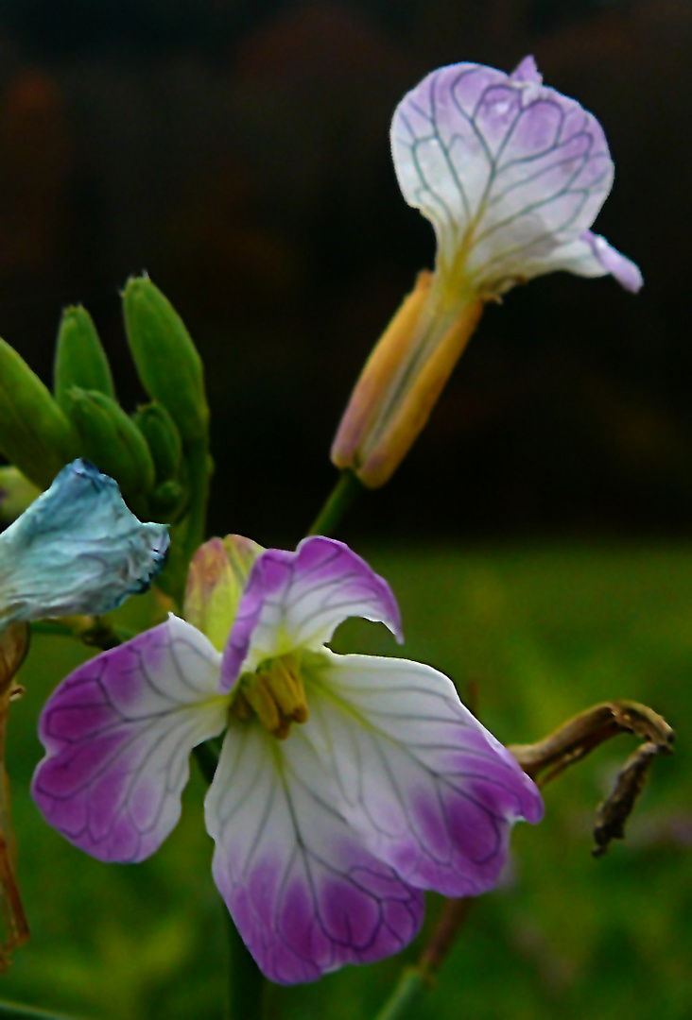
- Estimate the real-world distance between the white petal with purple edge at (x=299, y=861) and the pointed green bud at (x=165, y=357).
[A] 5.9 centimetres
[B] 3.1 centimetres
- B
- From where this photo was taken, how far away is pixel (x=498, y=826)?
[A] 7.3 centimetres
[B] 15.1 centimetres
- A
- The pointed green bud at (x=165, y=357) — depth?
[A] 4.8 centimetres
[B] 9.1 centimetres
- B
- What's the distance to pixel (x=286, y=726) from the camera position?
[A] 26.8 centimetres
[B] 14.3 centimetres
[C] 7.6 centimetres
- C
